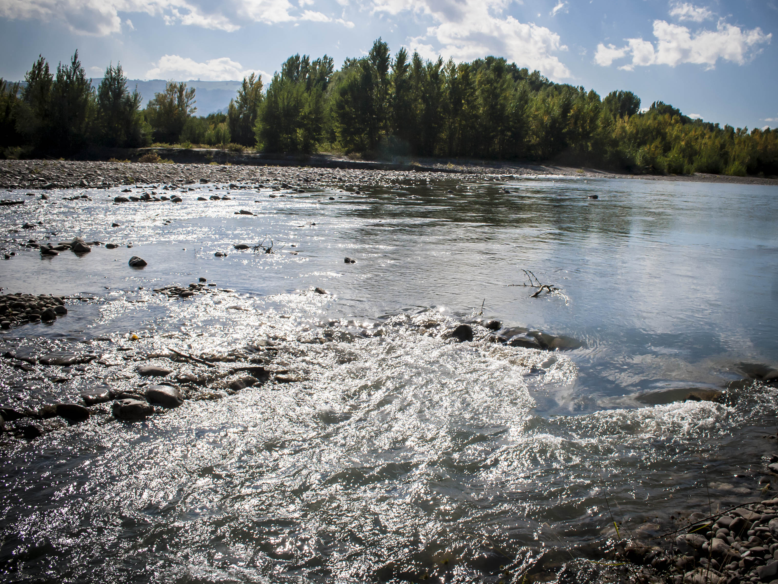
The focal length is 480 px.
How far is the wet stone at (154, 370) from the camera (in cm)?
475.4
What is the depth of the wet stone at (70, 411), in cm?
393.6
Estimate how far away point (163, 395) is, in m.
4.258
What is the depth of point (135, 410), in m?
4.016
